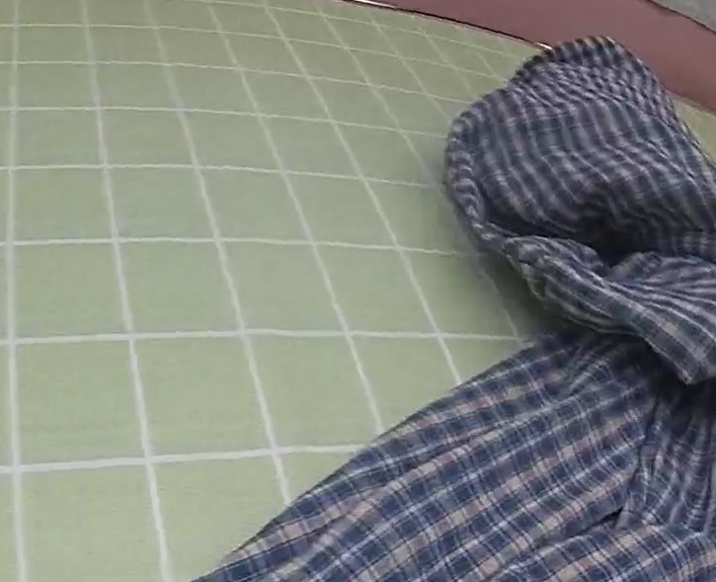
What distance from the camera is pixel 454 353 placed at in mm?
287

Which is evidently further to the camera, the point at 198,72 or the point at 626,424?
the point at 198,72

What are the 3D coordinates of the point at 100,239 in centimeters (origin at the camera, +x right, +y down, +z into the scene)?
(-9.4, -2.2, 26.7)

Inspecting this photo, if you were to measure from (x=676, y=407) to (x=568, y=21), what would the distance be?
41.9 centimetres

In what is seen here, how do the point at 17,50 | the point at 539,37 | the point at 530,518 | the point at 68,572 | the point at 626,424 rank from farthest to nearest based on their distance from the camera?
the point at 539,37, the point at 17,50, the point at 626,424, the point at 530,518, the point at 68,572

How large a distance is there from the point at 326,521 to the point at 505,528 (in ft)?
0.179

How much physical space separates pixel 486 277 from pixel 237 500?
16.5 cm

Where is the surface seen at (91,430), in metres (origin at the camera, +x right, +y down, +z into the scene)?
(-0.079, 0.040, 0.209)

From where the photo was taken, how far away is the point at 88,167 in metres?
0.295

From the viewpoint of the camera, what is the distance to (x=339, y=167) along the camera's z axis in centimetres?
35.1

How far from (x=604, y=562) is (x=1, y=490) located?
0.177 meters

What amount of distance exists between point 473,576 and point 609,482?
0.229 feet

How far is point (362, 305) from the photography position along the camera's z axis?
11.31 inches

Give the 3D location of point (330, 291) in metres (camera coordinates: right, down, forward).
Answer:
(-0.010, 0.000, 0.286)

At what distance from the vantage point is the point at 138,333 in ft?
0.790

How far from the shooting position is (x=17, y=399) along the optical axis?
0.681 ft

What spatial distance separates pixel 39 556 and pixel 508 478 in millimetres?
139

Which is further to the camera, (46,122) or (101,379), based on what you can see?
(46,122)

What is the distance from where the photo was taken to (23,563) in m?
0.173

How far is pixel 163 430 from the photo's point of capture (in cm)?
21.8

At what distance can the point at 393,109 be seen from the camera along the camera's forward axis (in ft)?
1.349

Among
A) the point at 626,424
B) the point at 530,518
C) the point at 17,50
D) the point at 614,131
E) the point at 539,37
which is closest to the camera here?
the point at 530,518

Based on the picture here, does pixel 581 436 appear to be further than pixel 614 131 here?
No
